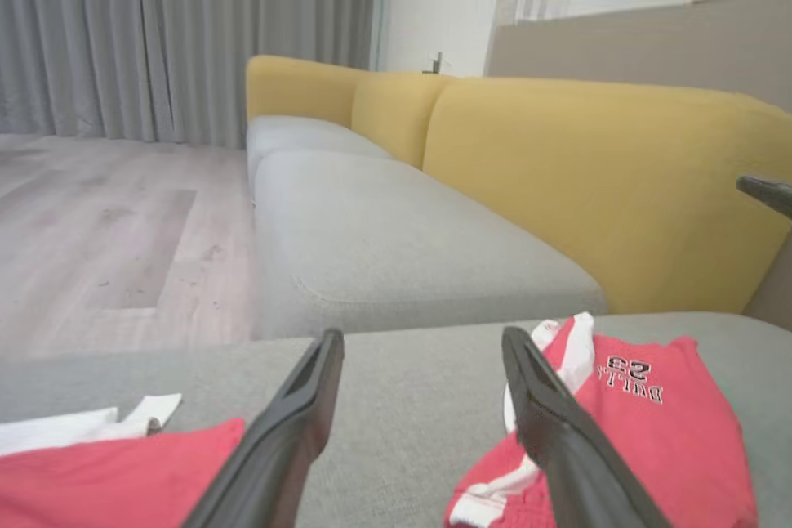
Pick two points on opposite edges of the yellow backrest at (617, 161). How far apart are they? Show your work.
True size: about 44.0 cm
Endpoints: (608, 303), (623, 84)
Apparent size = sqrt((623 - 608)^2 + (303 - 84)^2) = 220 px
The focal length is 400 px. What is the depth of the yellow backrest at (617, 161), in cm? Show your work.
Depth = focal length * true size / apparent size = 400 * 44.0 / 220 = 80.0 cm
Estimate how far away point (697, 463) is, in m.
0.249
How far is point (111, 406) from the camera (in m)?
0.253
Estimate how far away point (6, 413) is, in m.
0.233
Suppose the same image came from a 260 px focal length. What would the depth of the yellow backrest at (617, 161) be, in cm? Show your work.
Depth = focal length * true size / apparent size = 260 * 44.0 / 220 = 52.0 cm
